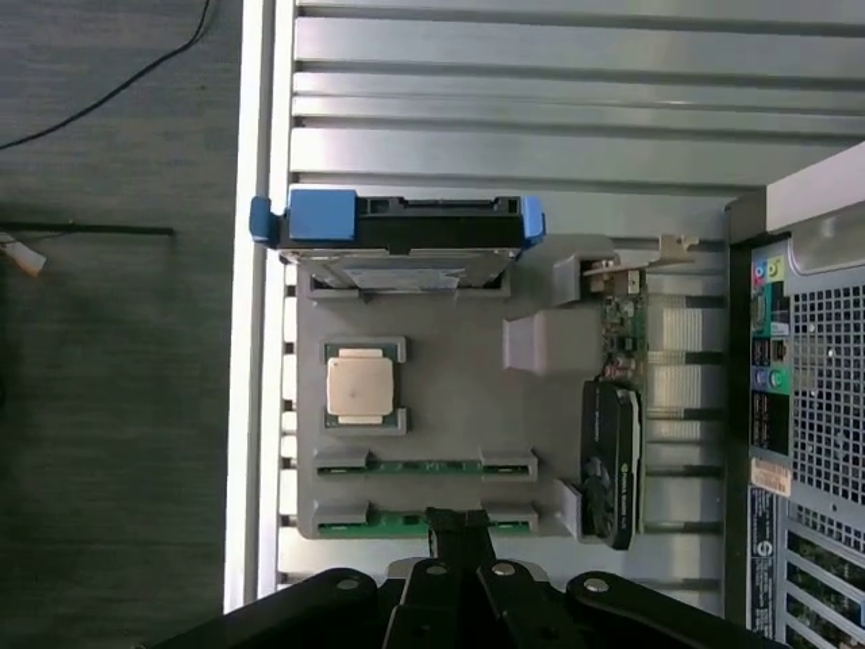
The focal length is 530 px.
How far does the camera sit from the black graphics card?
29.7cm.
